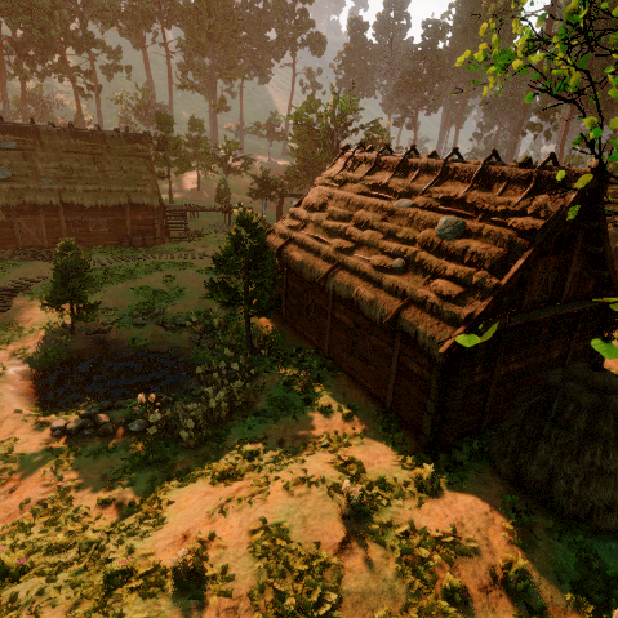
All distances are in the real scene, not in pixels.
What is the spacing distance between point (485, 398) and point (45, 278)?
2444 centimetres

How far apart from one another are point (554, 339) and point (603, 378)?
4.42m

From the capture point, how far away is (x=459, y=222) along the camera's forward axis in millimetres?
12070

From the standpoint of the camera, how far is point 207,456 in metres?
12.4

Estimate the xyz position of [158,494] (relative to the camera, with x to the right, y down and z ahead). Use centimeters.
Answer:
(-371, 461, 1073)

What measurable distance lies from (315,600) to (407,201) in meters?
12.1

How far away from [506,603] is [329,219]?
548 inches

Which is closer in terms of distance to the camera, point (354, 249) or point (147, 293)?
point (354, 249)

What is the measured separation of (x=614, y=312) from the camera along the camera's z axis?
13814mm

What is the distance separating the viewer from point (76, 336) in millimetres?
19467

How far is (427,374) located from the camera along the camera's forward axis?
11.5 meters

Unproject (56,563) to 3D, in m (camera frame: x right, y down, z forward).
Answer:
(-4.68, 4.74, 8.23)

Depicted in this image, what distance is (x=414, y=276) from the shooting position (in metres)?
12.3

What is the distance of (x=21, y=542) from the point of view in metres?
9.42

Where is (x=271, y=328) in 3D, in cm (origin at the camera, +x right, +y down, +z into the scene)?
(-164, 85, 1912)

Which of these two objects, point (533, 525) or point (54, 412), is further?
point (54, 412)

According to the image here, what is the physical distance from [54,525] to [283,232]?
1311cm

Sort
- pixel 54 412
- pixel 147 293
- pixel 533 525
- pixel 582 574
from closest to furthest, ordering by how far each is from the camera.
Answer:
pixel 582 574 < pixel 533 525 < pixel 54 412 < pixel 147 293

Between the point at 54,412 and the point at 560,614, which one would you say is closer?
the point at 560,614

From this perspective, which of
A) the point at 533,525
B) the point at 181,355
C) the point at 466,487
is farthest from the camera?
the point at 181,355

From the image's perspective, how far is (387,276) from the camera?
1280 cm

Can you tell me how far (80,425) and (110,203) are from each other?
68.4ft

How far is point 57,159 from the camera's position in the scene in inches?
1165
